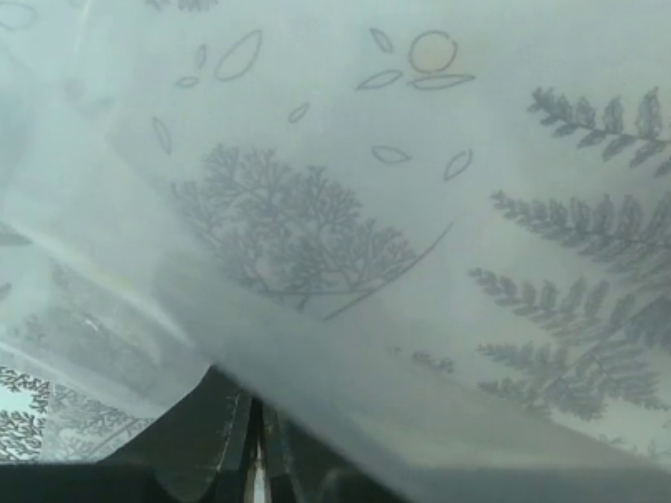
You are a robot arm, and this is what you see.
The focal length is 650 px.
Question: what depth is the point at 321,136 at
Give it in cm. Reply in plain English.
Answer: 11.8 cm or so.

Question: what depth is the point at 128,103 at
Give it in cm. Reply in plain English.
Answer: 11.5 cm or so.

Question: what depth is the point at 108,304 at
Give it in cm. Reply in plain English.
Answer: 14.3 cm or so.

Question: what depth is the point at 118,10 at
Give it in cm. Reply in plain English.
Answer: 10.6 cm or so.

